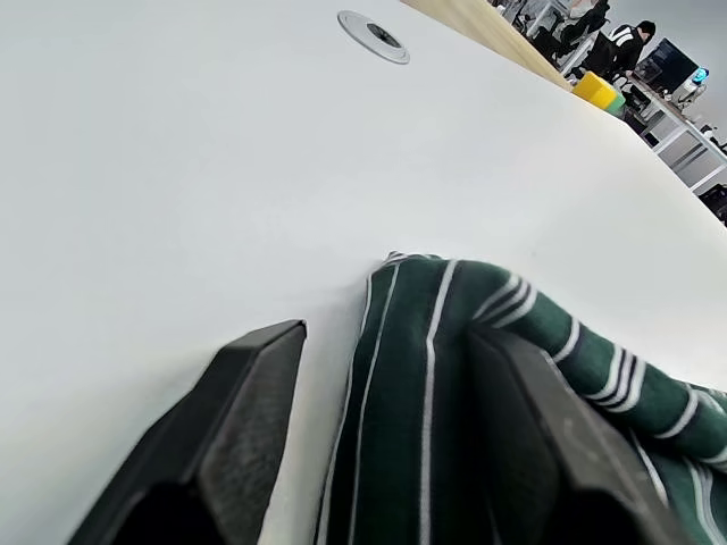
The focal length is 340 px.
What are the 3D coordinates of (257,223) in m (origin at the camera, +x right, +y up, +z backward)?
(-0.039, 0.025, -0.119)

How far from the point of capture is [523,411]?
2.50 inches

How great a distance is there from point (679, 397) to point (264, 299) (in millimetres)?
133

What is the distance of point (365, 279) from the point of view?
12.8 centimetres

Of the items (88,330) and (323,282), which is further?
(323,282)

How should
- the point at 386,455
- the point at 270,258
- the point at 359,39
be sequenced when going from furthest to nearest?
the point at 359,39 → the point at 270,258 → the point at 386,455

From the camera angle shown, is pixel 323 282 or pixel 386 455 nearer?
pixel 386 455

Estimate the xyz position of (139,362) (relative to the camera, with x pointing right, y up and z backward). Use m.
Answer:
(-0.056, -0.016, -0.083)

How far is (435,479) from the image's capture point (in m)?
0.078

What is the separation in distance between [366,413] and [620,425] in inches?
3.20

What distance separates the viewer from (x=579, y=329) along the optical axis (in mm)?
103

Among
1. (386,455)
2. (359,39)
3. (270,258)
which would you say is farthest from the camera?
(359,39)

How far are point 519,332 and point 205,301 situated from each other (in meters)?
0.090

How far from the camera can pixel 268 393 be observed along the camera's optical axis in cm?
7.4

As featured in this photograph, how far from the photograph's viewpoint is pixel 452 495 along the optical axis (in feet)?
0.253

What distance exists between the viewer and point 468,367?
0.094m

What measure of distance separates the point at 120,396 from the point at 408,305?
75mm

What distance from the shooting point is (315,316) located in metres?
0.111

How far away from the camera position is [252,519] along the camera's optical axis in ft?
0.216

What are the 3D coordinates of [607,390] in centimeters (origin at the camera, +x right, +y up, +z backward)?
(7.0, -2.8, -10.3)

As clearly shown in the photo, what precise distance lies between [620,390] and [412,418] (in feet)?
0.221

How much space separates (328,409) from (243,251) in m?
0.057
